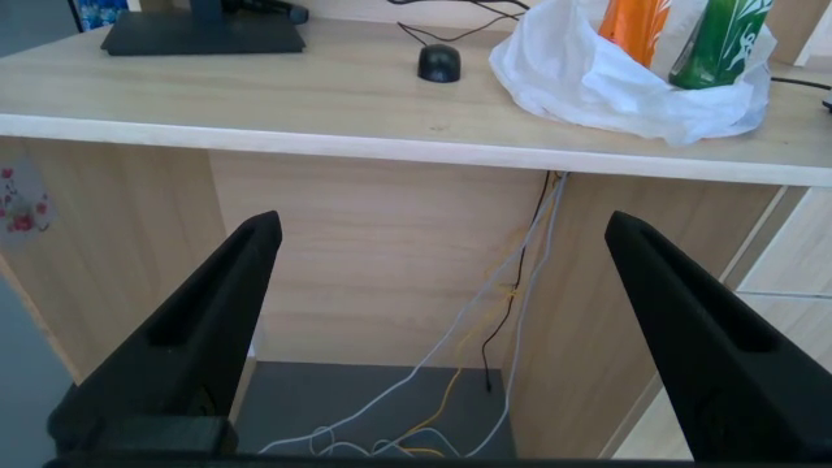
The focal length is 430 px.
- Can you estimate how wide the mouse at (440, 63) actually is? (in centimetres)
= 4.9
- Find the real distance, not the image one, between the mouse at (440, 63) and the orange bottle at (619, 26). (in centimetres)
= 19.3
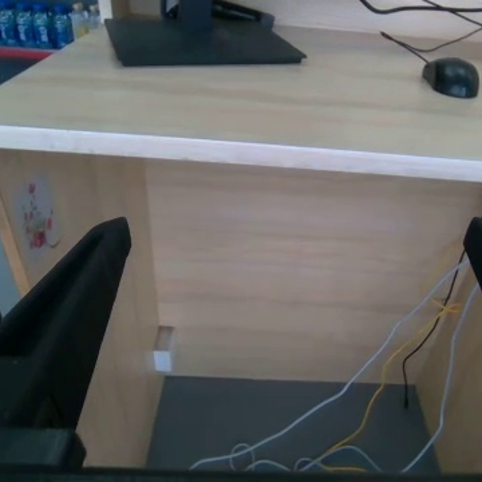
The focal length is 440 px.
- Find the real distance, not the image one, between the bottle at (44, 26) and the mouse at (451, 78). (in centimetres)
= 172.7
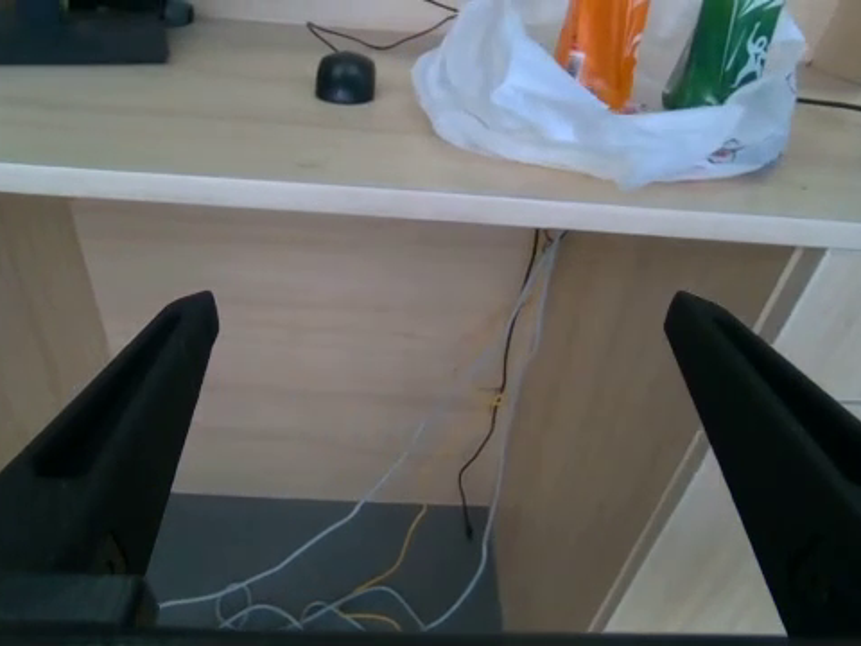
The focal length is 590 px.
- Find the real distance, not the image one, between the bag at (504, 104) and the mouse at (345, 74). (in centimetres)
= 21.2
